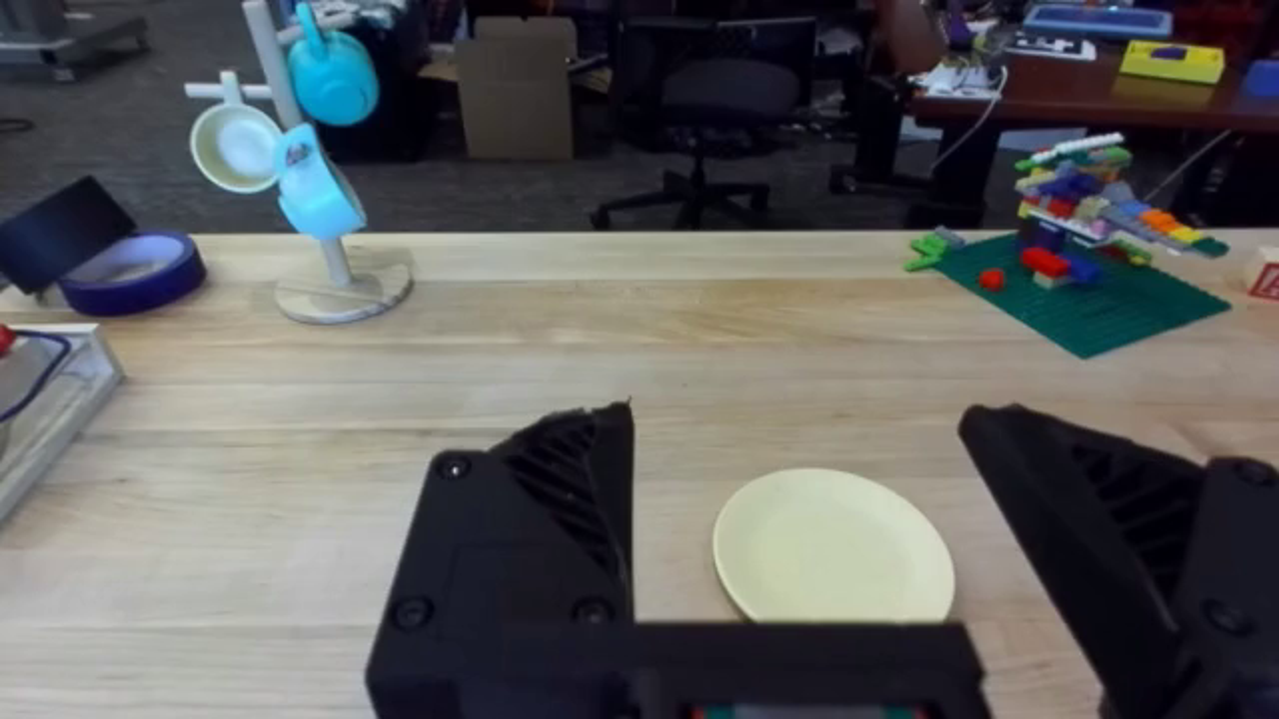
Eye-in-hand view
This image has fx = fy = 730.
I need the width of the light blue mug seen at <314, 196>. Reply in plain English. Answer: The real width of the light blue mug seen at <314, 196> is roughly 4.4 cm.
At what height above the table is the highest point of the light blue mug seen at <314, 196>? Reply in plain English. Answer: The top of the light blue mug seen at <314, 196> is 13.4 cm above the table.
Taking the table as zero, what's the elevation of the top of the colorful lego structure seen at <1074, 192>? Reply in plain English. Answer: Measured up from the table, the highest point of the colorful lego structure seen at <1074, 192> is at 10.2 cm.
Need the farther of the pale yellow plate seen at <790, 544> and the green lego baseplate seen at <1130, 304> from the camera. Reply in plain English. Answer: For the pale yellow plate seen at <790, 544> versus the green lego baseplate seen at <1130, 304>, the deeper object is the green lego baseplate.
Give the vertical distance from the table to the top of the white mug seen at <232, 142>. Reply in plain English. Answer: The top of the white mug seen at <232, 142> is 16.5 cm above the table.
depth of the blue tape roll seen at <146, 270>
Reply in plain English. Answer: The z-distance from the camera to the blue tape roll seen at <146, 270> is 58.9 cm.
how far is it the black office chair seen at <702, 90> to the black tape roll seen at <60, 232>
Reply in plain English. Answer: A straight line from the black office chair seen at <702, 90> to the black tape roll seen at <60, 232> would be 191.3 cm long.
